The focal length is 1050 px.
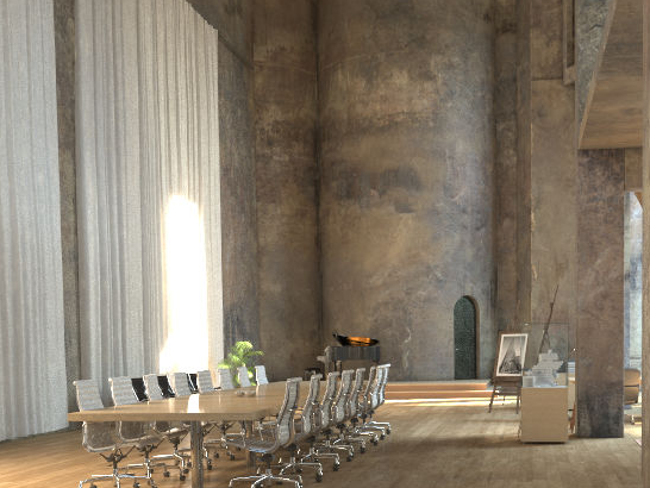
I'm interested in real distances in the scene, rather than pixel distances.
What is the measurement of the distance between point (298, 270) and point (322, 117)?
433 centimetres

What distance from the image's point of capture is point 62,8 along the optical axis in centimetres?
1771

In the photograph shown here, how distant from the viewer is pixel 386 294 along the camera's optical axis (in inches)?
1107

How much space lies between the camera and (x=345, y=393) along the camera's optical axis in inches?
467

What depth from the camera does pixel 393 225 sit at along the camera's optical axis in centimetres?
2822

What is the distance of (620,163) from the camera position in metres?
14.1

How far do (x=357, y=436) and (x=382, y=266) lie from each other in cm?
1378

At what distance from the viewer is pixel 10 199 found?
15.1 meters

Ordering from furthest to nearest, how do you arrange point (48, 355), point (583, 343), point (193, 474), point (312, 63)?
point (312, 63), point (48, 355), point (583, 343), point (193, 474)

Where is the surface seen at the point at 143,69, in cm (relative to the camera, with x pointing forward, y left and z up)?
(2063, 340, 321)

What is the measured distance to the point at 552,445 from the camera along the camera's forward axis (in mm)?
12854

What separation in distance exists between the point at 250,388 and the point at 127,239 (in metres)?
6.67

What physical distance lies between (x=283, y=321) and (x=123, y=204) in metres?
10.8

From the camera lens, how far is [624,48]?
31.1ft

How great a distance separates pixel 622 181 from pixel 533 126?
736 cm

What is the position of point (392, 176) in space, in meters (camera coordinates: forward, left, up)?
(28.34, -1.79, 1.74)

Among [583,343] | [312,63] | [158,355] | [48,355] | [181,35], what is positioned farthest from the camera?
[312,63]

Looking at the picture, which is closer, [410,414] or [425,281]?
[410,414]

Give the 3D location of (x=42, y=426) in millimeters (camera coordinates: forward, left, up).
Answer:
(15447, 4200, -2699)

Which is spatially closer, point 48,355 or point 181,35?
point 48,355

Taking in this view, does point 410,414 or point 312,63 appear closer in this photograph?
point 410,414

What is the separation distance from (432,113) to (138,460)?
18.1 m

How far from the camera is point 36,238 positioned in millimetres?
15784
